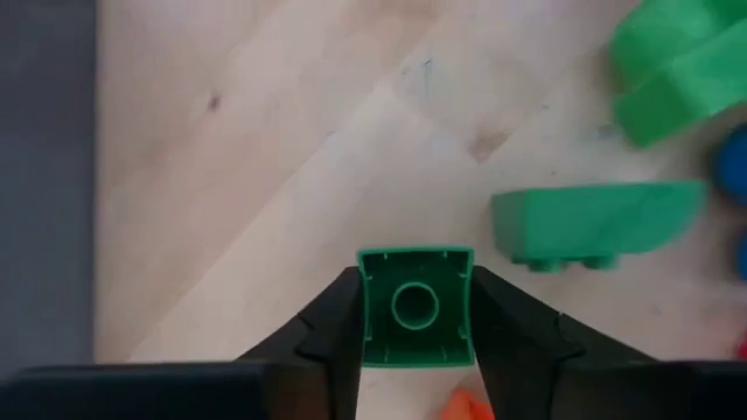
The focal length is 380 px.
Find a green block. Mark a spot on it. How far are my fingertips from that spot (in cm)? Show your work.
Where the fingertips would meet: pixel (411, 280), depth ≈ 11.0 cm
Green block: pixel (416, 278), depth ≈ 9.7 cm
Ahead = object depth − fingertip depth = 9.7 − 11.0 = -1.3 cm
Right of the fingertips ≈ 0.0 cm
Down from the fingertips ≈ -0.3 cm
Distance = √(ahead² + right² + down²) = √((-1.3)² + 0.0² + (-0.3)²) = 1.3 cm
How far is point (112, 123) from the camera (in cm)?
13.3
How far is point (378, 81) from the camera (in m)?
0.131
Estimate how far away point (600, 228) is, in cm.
9.7
